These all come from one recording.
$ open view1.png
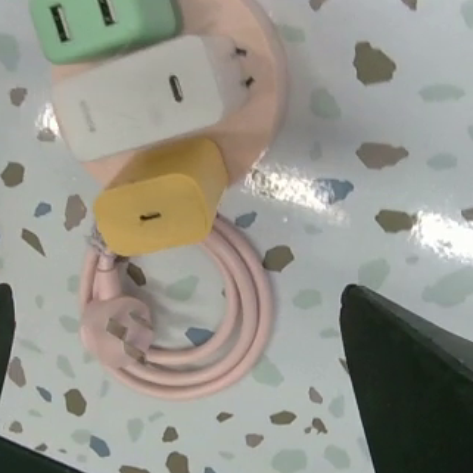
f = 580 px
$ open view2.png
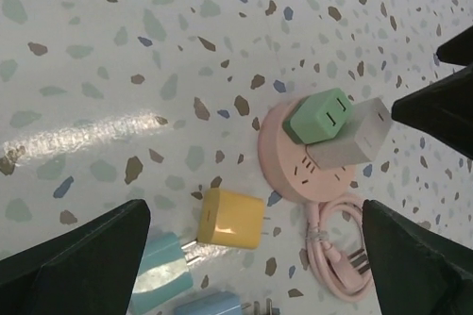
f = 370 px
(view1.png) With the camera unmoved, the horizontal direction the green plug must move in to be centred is right.
